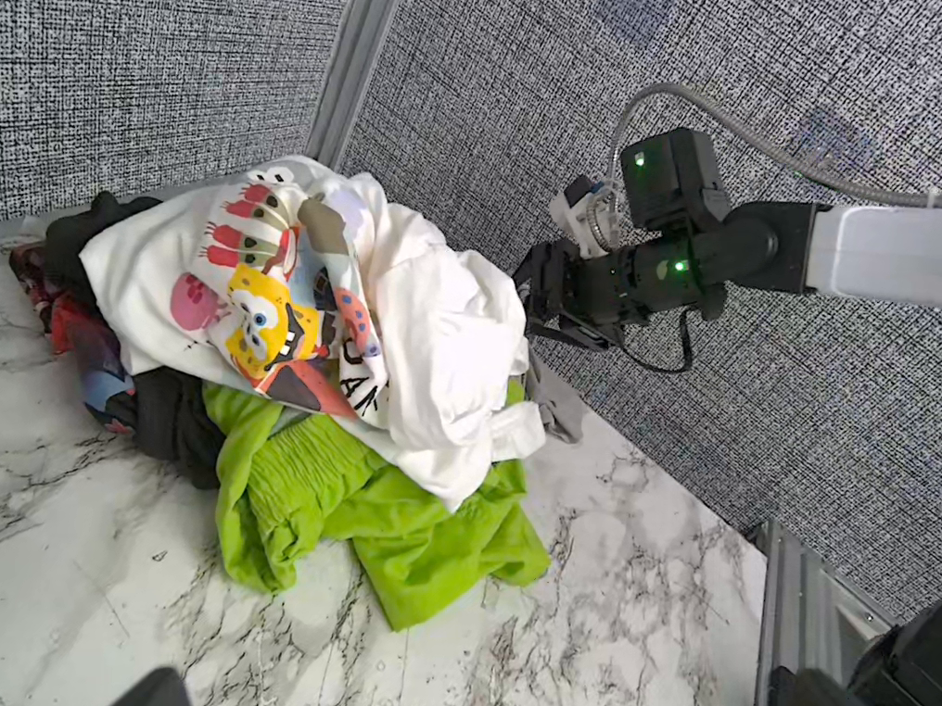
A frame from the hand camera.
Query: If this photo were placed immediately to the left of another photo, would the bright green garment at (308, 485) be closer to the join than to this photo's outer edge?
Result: no
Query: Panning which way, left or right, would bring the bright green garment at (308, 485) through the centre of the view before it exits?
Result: left
